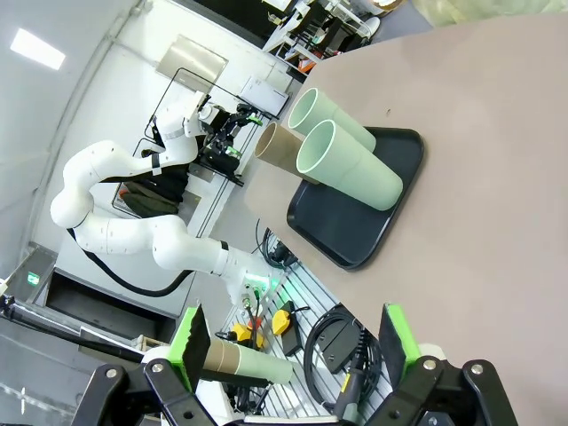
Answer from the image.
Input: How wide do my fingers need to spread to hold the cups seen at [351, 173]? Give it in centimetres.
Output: Approximately 7.8 centimetres.
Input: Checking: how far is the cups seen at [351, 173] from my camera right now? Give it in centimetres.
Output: Depth: 44.1 centimetres.
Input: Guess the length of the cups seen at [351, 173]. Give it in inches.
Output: 6.8 inches, roughly.
